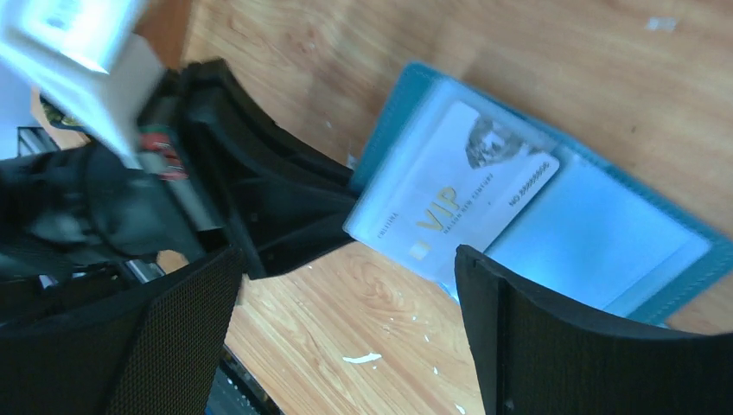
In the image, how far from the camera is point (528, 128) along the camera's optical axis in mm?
161

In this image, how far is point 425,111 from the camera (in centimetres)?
16.3

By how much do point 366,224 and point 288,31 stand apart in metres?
0.144

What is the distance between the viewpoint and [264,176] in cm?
15.9

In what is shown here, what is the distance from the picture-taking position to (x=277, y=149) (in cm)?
18.1

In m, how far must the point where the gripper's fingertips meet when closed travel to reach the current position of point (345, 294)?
0.116

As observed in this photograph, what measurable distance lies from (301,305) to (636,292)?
0.210 metres

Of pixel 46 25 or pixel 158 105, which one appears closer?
pixel 46 25

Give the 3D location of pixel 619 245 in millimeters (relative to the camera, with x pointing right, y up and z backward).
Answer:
(111, -18, -160)

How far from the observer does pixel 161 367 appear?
0.293ft

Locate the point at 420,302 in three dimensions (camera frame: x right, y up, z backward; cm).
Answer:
(3.5, -5.9, -22.6)

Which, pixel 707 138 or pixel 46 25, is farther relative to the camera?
pixel 707 138

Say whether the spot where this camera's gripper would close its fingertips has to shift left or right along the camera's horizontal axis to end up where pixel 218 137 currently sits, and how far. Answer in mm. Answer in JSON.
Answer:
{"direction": "left", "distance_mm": 49}

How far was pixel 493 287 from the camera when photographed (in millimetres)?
105

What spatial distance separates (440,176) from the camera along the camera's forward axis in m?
0.176

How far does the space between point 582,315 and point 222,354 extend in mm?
353

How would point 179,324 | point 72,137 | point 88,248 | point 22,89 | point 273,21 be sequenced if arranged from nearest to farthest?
point 179,324 → point 88,248 → point 273,21 → point 72,137 → point 22,89

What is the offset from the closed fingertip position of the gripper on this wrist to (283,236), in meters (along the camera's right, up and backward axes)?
(-0.034, 0.004, -0.039)

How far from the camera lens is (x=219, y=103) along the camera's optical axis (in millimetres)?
143

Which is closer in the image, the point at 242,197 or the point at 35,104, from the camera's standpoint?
the point at 242,197

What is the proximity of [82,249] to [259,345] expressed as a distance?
0.187 metres

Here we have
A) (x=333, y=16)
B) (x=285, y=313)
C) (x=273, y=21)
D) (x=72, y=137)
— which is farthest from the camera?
(x=72, y=137)

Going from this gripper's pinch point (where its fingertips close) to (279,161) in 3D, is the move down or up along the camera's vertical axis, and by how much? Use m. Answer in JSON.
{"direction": "up", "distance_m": 0.040}

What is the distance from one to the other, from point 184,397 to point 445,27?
19.3cm

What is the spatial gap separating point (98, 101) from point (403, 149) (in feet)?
0.385

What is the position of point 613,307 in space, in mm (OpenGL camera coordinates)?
(113, -46, -166)

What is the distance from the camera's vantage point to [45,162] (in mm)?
163
